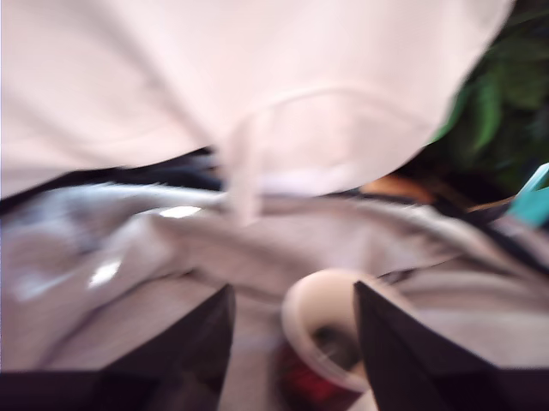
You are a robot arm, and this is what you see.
Is the surface at (188, 390) nearer the camera than the surface at (51, 163) is?
(A) Yes
(B) No
Answer: A
Which one's nearer, the surface at (431, 251) or the surface at (161, 271)?
(A) the surface at (431, 251)
(B) the surface at (161, 271)
Answer: B
I'd like to know the distance between the surface at (51, 163) and the surface at (407, 220).
(A) 35.7 centimetres
(B) 18.1 centimetres
Answer: A
Tell me the distance from the camera to the surface at (497, 175).
(A) 49.1 centimetres
(B) 24.1 centimetres
(C) 11.9 centimetres
Answer: A
What's the length of the vector from the surface at (497, 175) to the surface at (201, 19)?
(A) 42.6 centimetres
(B) 25.4 centimetres
Answer: A
Estimate the distance that separates the surface at (431, 251) and the surface at (188, 390).
(A) 21.1 centimetres
(B) 39.1 centimetres
Answer: B
Which is further off, the surface at (201, 19) or the surface at (407, 220)?
(A) the surface at (407, 220)
(B) the surface at (201, 19)
Answer: A
